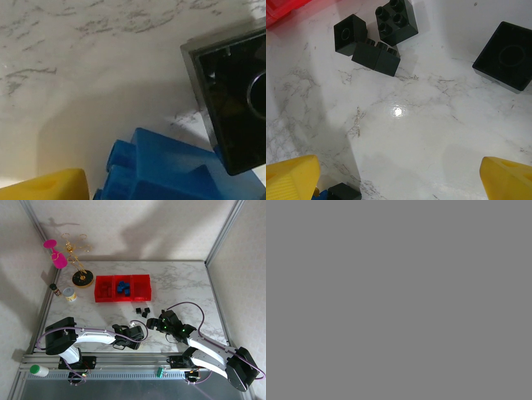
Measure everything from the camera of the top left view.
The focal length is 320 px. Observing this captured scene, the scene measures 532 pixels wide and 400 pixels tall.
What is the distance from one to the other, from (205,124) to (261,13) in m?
0.036

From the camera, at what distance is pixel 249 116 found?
0.244 feet

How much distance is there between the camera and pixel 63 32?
0.296 ft

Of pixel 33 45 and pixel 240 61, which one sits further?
pixel 33 45

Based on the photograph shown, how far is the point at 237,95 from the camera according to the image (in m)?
0.073

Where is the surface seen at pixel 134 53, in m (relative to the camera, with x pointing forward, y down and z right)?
(0.091, -0.013, 0.001)

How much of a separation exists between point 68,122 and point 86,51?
0.070 ft

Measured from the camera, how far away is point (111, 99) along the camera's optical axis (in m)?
0.095

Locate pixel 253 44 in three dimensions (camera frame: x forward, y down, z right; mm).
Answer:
(68, -12, 27)

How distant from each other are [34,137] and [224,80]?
2.25 inches

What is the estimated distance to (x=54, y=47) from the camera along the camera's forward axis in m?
0.091

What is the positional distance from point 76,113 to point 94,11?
0.029m

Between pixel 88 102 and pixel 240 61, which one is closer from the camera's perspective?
pixel 240 61

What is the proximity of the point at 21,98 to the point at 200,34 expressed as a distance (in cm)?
5.4

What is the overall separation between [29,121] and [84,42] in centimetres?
2.8

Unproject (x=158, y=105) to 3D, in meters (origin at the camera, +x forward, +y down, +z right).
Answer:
(0.095, 0.001, 0.008)

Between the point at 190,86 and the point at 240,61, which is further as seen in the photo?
the point at 190,86

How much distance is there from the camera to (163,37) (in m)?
0.090

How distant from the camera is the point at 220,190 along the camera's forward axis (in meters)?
0.071

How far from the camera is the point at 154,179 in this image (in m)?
0.067

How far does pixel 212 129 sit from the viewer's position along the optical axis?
0.253ft
